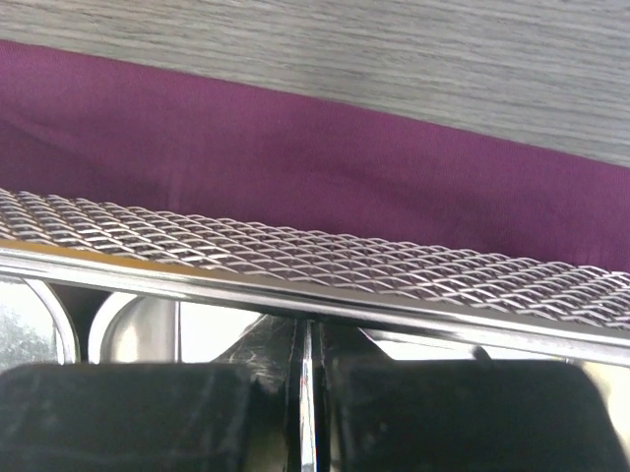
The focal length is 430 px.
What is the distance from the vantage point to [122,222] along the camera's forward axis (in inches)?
4.80

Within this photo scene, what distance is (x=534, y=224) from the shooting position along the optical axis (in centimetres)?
14.5

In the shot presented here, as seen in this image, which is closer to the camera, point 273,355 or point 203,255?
point 273,355

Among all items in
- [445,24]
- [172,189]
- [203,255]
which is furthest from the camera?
[172,189]

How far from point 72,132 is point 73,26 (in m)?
0.034

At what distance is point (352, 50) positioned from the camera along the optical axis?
0.437 ft

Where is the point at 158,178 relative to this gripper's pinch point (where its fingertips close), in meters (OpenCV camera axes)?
(-0.053, -0.040, 0.001)

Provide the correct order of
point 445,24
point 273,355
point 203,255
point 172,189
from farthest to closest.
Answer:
point 172,189 > point 445,24 > point 203,255 > point 273,355

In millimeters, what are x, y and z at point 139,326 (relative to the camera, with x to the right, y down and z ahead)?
(-54, 28, 131)

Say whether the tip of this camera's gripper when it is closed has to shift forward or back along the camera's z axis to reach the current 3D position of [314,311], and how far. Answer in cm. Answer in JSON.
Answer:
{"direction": "back", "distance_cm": 6.2}

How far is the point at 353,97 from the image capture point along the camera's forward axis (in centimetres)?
13.7

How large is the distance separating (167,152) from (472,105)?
10.2cm

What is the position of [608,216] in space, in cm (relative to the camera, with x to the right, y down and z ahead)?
(10.0, -0.7, 14.2)

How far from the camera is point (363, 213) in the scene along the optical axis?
5.83 inches

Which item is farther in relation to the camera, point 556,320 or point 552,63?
point 552,63

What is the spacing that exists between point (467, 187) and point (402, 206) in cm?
2.2

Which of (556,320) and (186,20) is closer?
(556,320)

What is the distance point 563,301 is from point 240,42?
0.119 metres

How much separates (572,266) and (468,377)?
0.424ft

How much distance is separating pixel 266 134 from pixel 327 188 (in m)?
0.027

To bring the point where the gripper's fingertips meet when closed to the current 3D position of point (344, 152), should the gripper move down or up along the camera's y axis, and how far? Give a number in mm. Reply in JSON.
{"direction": "up", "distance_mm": 48}

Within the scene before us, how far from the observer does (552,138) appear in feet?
0.448

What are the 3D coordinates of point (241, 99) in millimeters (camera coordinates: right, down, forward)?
(-24, -44, 139)

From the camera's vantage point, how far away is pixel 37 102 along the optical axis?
0.473 ft

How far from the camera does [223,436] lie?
3.2 cm

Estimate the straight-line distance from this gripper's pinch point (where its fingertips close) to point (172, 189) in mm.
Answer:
60

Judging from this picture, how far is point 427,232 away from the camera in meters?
0.149
